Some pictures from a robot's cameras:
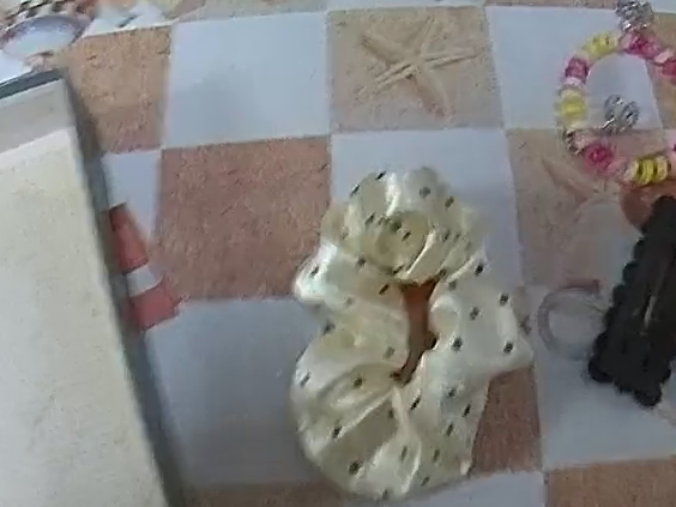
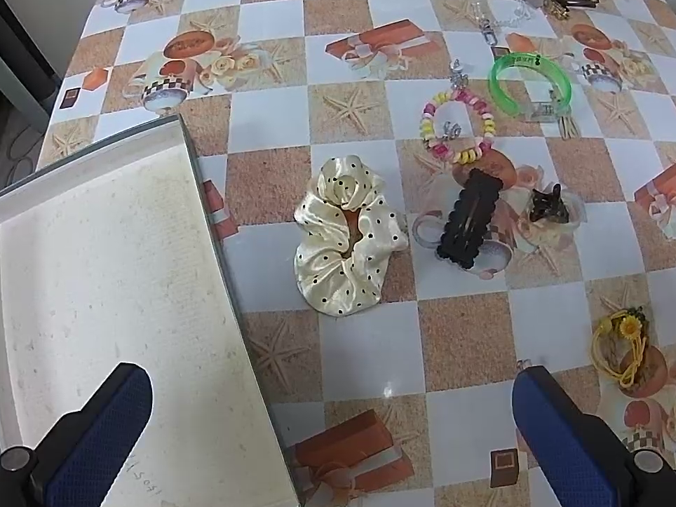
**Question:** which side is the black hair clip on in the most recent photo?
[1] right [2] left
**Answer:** 1

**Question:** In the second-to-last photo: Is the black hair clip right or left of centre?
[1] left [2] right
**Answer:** 2

